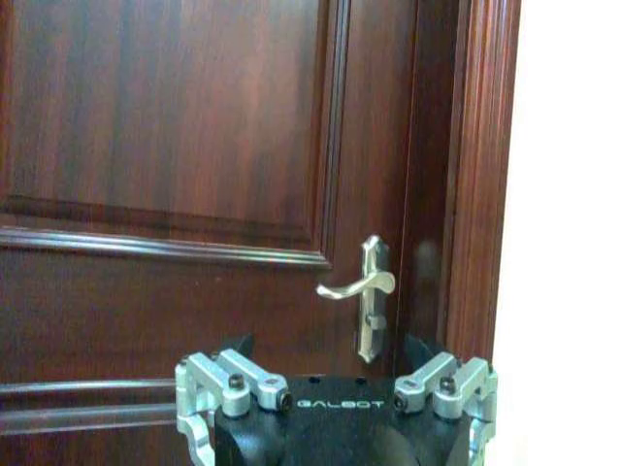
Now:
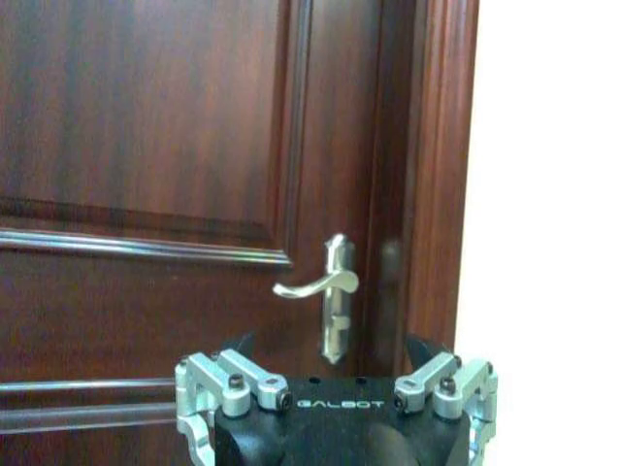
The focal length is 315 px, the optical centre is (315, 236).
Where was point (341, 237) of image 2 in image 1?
[377, 238]
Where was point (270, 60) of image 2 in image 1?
[308, 64]
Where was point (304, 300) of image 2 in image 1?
[340, 301]
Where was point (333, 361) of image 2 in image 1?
[368, 360]
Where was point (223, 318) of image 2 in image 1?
[262, 318]
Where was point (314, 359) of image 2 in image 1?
[349, 358]
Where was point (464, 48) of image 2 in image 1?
[505, 52]
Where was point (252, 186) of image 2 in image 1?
[291, 188]
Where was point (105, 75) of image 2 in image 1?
[151, 79]
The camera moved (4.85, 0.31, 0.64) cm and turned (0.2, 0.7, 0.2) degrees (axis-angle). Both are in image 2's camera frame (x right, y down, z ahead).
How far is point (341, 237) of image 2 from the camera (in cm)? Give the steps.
In image 1: (377, 238)
Lens distortion: small
With the camera's turn undone = (377, 238) rotated by (-0.2, -0.7, -0.2) degrees = (373, 239)
Disparity in x = 373 - 341 = 32 px
Pixels from centre = 373 - 315 = 58 px
Depth = (focal length × move right - pixels from centre × move ahead) / disparity = (315 × 4.85 - 58 × 0.64) / 32 = (1527.75 - 37.12) / 32 = 1490.63 / 32 = 46.6 cm
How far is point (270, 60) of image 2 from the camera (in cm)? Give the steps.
In image 1: (308, 64)
Lens distortion: small, but non-square pixels can throw off triangulation
Depth by eye ≈ 44.5 cm
